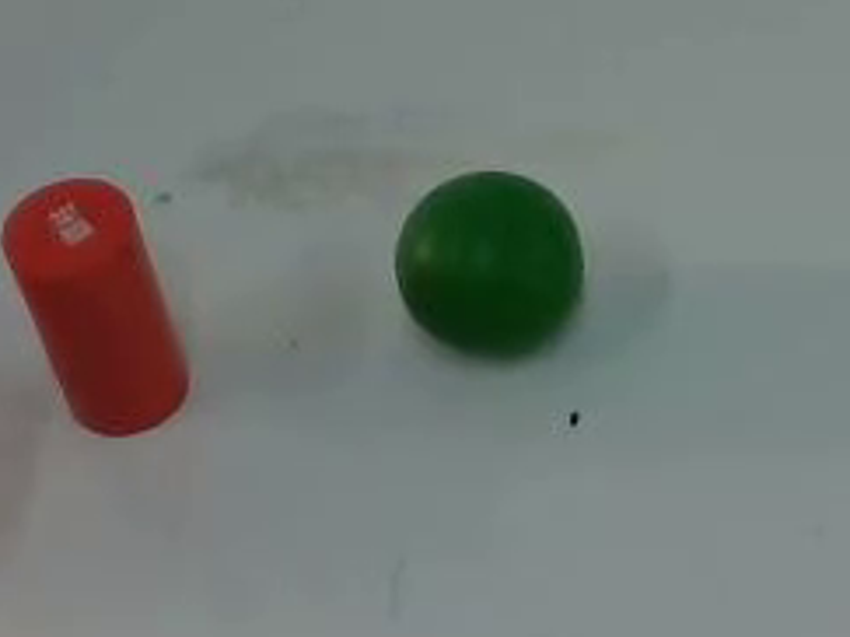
- the green ball depth from viewpoint: 0.49 metres
- estimated width of the red cylinder: 0.03 metres
- the green ball breadth: 0.04 metres
- distance between the red cylinder near <71, 236> and the green ball near <491, 243>: 0.09 metres
- viewer distance to the red cylinder: 0.47 metres
